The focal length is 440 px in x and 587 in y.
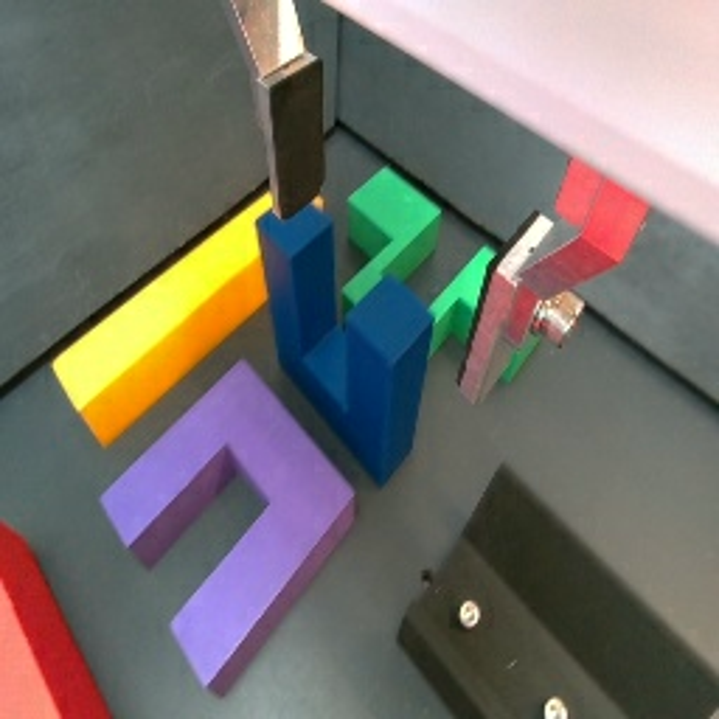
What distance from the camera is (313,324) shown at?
0.265m

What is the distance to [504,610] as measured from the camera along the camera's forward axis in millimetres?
236

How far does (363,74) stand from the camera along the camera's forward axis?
422mm

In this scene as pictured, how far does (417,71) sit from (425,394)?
0.231m

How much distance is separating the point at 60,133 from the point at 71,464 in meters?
0.176

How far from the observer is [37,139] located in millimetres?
302

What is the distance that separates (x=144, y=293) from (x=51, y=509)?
11.5 cm

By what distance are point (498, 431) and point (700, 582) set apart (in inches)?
4.94

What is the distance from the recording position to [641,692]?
0.209 meters

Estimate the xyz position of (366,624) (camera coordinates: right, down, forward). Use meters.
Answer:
(0.008, 0.107, 0.239)

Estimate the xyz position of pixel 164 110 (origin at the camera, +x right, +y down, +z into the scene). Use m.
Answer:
(-0.148, -0.150, 0.345)

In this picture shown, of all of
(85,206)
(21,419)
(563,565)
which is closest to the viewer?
(563,565)

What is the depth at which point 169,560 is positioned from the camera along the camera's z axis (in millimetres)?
254

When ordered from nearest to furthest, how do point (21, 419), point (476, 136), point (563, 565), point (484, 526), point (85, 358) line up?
1. point (563, 565)
2. point (484, 526)
3. point (85, 358)
4. point (21, 419)
5. point (476, 136)

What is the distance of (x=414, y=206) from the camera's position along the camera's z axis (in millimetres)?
347

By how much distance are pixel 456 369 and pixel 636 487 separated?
0.409ft

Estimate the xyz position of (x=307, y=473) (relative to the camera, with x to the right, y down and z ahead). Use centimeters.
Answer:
(-2.4, 4.6, 24.6)

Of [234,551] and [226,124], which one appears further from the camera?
[226,124]

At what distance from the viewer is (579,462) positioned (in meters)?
0.282

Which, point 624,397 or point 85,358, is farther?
point 624,397

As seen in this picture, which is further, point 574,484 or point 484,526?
point 574,484

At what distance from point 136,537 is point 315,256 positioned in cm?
14.6

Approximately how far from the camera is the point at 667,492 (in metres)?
0.272
